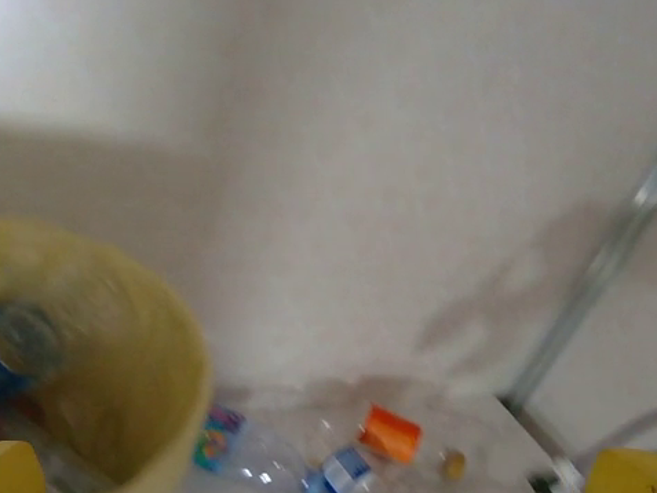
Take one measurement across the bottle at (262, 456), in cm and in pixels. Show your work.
True size ~ 6.8 cm
Opposite edges: (251, 485), (273, 430)
Apparent size = sqrt((273 - 251)**2 + (485 - 430)**2) = 59 px
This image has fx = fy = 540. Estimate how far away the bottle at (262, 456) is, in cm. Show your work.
Distance = focal length * true size / apparent size = 540 * 6.8 / 59 = 62.2 cm
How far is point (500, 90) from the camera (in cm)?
57.4
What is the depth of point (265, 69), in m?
0.465
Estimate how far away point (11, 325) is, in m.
0.375
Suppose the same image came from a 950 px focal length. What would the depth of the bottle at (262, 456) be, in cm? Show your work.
Distance = focal length * true size / apparent size = 950 * 6.8 / 59 = 109.5 cm
